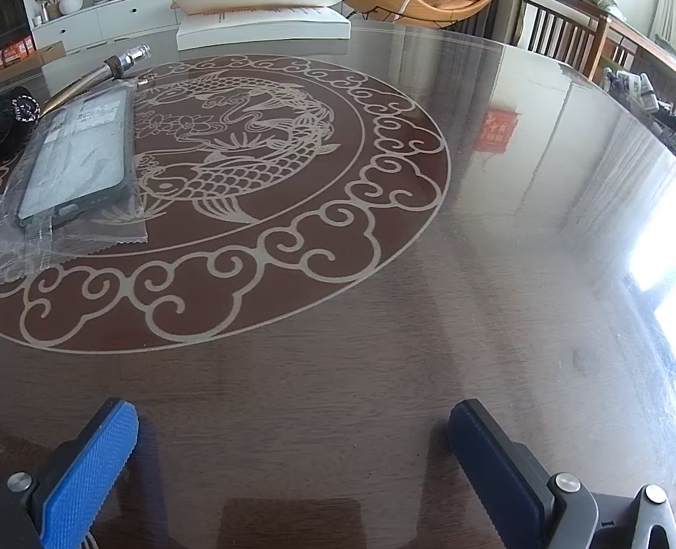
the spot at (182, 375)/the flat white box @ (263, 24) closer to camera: The spot at (182, 375)
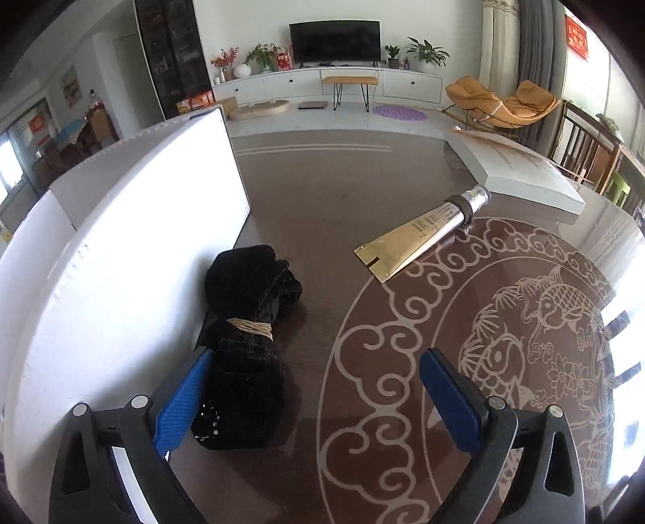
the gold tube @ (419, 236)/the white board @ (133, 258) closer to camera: The white board
